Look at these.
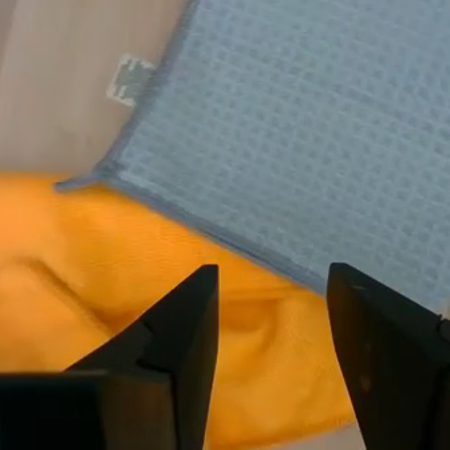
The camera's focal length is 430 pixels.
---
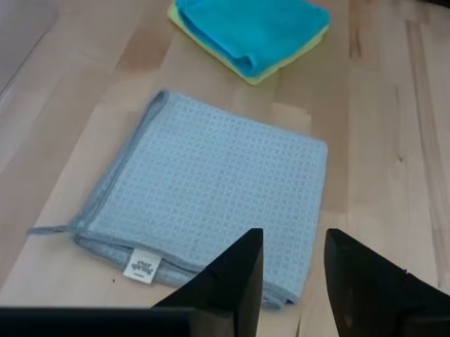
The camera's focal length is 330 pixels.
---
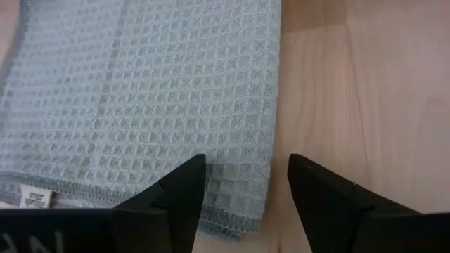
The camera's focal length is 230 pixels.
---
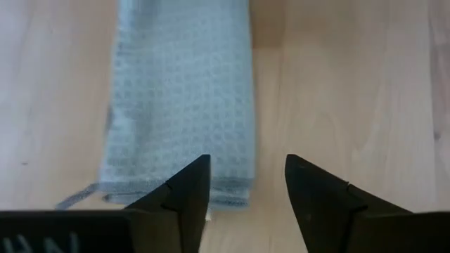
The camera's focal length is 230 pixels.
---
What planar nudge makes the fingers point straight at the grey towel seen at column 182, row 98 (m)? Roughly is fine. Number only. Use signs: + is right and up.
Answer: -0.04, 0.02
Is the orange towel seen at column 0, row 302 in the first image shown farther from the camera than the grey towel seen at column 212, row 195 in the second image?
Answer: no
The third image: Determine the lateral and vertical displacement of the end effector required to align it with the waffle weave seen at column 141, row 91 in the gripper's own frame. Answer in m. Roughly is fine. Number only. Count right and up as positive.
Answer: -0.06, 0.03
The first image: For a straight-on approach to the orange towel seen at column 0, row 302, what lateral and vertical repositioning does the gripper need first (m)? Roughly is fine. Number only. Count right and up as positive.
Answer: -0.13, -0.07
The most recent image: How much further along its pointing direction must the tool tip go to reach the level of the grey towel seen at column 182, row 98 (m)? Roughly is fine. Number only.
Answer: 0.06
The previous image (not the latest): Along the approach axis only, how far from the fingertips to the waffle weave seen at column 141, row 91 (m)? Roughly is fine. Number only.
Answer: 0.04
